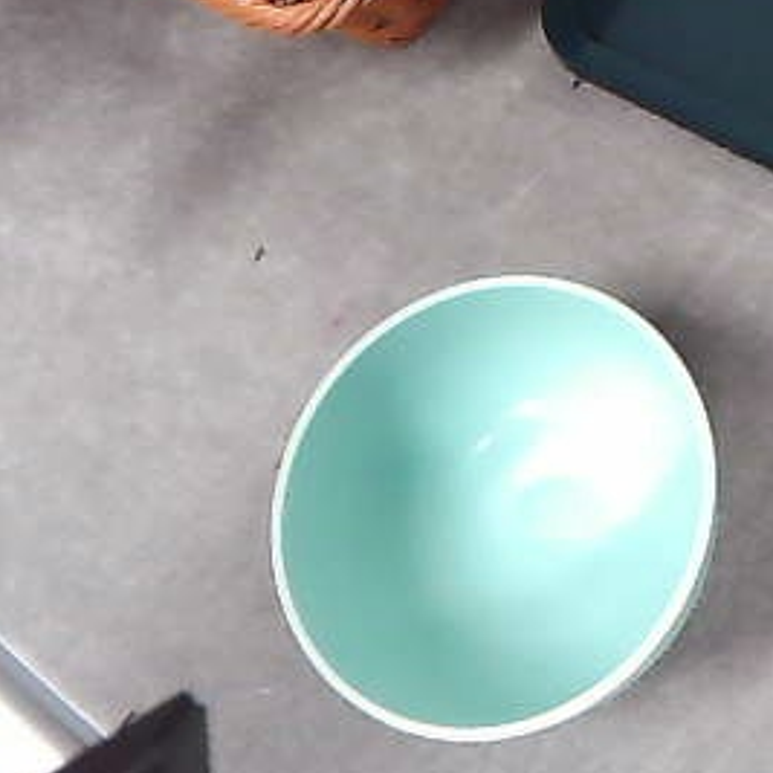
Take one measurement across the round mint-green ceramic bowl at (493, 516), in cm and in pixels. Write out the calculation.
Actual span ≈ 12.0 cm
Edge pixels: (493, 279), (493, 739)
Apparent span = 739 − 279 = 460 px
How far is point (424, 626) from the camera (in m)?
0.368
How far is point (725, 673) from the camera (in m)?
0.350
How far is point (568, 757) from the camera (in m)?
0.356
